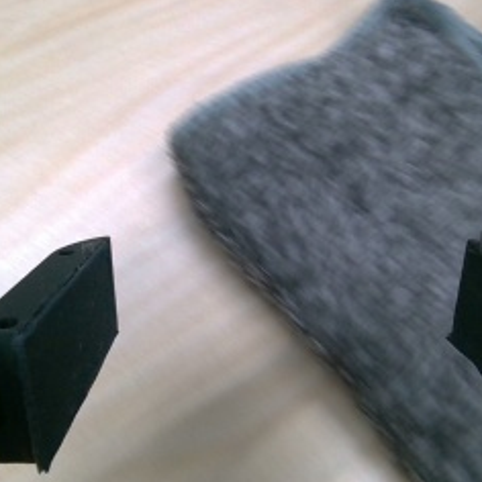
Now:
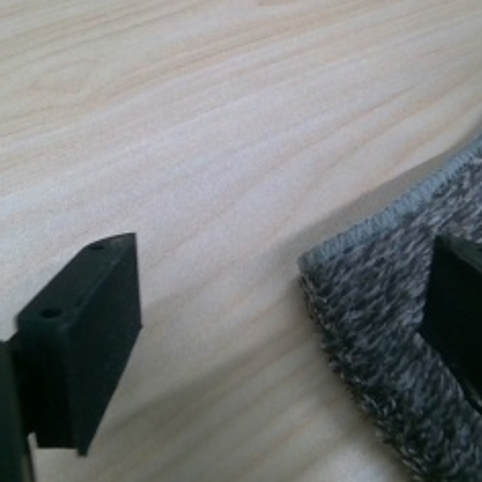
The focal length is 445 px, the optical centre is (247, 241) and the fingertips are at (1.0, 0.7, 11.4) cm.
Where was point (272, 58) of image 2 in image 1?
[160, 7]
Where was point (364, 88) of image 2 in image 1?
[238, 25]
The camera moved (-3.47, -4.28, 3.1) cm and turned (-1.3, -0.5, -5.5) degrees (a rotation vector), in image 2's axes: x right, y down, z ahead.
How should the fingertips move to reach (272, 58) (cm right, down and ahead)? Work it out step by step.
Same point in image 1: (160, 7)
Lens distortion: small
With the camera's turn undone = (160, 7) rotated by (1.3, 0.5, 5.5) degrees = (187, -13)
Disparity in x = 187 - 272 = -85 px
Pixels from centre = 187 - 247 = -60 px
Depth = (focal length · move right - pixels from centre · move ahead) / disparity = (445 · (-3.47) - (-60) · 3.1) / (-85) = (-1544.15 - (-186)) / (-85) = -1358.15 / (-85) = 16.0 cm
Right of the camera = (x - centre x) · depth / focal length = (272 - 247) · 16.0 / 445 = 0.9 cm
Down from the camera = (y - centre y) · depth / focal length = (58 - 241) · 16.0 / 445 = -6.6 cm
From the fingertips = (right, down, depth) - fingertips = (0.9, -6.6, 16.0) - (1.0, 0.7, 11.4) = (-0.1, -7.3, 4.6) cm
Would closing now pinch that exact spot? no
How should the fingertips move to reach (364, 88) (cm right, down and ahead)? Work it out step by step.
Same point in image 1: (238, 25)
Lens distortion: small
With the camera's turn undone = (238, 25) rotated by (1.3, 0.5, 5.5) degrees = (263, 13)
Disparity in x = 263 - 364 = -101 px
Pixels from centre = 263 - 247 = 16 px
Depth = (focal length · move right - pixels from centre · move ahead) / disparity = (445 · (-3.47) - 16 · 3.1) / (-101) = (-1544.15 - 49.6) / (-101) = -1593.75 / (-101) = 15.8 cm
Right of the camera = (x - centre x) · depth / focal length = (364 - 247) · 15.8 / 445 = 4.2 cm
Down from the camera = (y - centre y) · depth / focal length = (88 - 241) · 15.8 / 445 = -5.4 cm
From the fingertips = (right, down, depth) - fingertips = (4.2, -5.4, 15.8) - (1.0, 0.7, 11.4) = (3.2, -6.1, 4.4) cm
Would closing now pinch that exact spot? no
